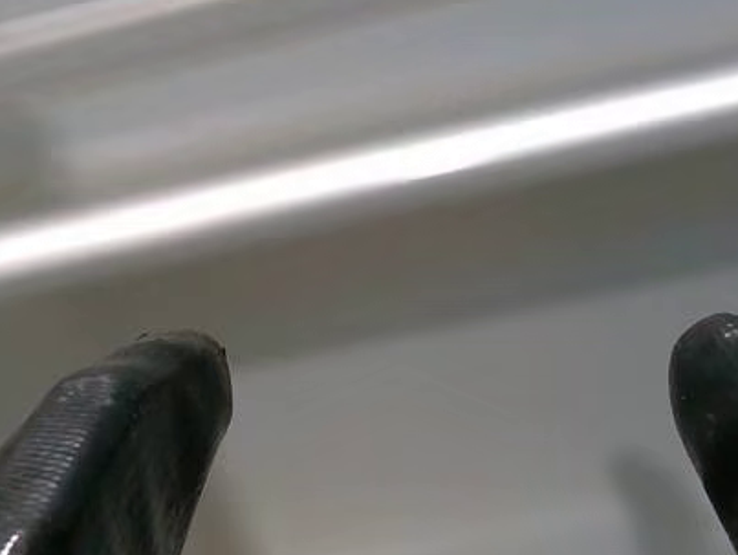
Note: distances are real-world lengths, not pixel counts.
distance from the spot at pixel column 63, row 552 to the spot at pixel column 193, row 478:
3.1 cm
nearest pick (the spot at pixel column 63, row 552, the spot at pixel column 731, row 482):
the spot at pixel column 63, row 552
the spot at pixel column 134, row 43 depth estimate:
17.4 cm
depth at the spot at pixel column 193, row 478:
8.9 cm
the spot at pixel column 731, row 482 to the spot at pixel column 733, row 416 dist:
0.8 cm
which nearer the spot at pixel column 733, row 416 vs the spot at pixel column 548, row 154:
the spot at pixel column 733, row 416
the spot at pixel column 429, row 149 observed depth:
18.5 cm
